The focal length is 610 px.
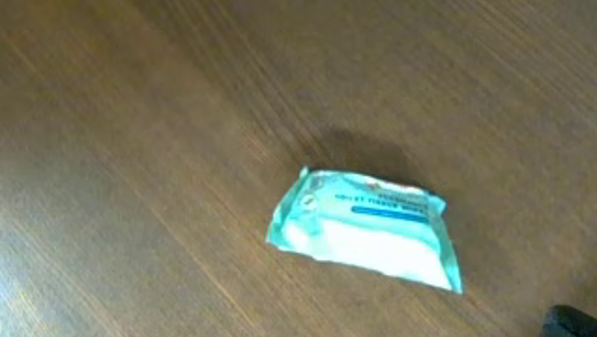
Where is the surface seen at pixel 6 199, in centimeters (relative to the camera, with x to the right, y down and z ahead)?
(-22.6, 2.4, 45.2)

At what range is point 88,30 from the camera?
483 millimetres

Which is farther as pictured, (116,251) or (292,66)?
(292,66)

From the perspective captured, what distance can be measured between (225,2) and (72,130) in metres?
0.161

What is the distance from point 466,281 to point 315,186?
125 mm

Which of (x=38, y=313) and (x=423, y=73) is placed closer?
(x=38, y=313)

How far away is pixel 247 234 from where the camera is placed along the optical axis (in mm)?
445

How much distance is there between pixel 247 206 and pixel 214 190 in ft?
0.093

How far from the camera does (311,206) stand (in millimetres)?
402

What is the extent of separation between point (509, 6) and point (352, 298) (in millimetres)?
257

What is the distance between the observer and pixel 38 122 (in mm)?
466

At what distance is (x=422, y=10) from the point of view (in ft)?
1.590

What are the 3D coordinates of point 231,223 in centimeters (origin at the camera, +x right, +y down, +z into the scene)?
(-5.0, 4.0, 44.7)

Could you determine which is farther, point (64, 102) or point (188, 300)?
point (64, 102)

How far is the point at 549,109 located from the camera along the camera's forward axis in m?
0.466

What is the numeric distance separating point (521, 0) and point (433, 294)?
0.782ft

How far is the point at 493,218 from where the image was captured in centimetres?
44.8

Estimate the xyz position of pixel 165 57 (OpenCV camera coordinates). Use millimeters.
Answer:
(-107, -90, 477)

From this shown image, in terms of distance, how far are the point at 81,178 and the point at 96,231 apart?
0.043 m

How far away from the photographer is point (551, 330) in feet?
0.308

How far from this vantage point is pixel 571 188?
17.80 inches
